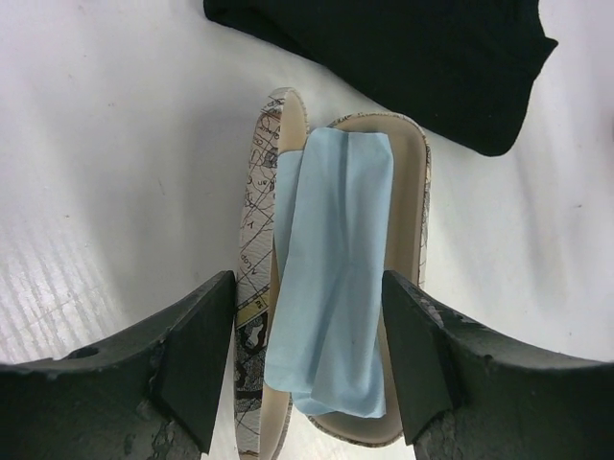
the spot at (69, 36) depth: 14.8 centimetres
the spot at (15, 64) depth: 14.1 centimetres
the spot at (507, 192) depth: 26.9 centimetres
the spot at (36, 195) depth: 14.5 centimetres
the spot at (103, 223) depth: 15.6 centimetres
